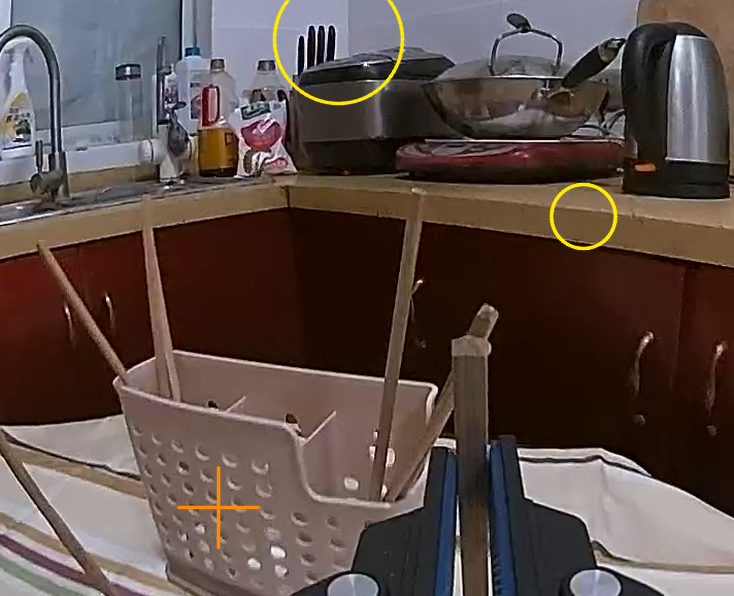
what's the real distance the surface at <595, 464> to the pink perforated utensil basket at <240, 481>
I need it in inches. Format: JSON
{"value_in": 13.1}
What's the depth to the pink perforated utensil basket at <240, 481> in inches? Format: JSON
{"value_in": 12.8}
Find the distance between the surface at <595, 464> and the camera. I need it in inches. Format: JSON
{"value_in": 20.3}
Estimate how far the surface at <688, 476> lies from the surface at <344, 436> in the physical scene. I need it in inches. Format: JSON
{"value_in": 17.7}
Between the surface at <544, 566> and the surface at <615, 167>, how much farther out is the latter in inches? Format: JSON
{"value_in": 36.9}
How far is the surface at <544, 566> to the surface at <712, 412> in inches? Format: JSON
{"value_in": 23.6}
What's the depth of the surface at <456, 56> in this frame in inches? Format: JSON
{"value_in": 58.9}
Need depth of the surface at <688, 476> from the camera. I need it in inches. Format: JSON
{"value_in": 23.8}
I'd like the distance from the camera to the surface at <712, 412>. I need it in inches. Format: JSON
{"value_in": 22.5}
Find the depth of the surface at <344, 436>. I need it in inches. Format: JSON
{"value_in": 14.1}
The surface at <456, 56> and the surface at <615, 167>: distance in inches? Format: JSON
{"value_in": 25.5}
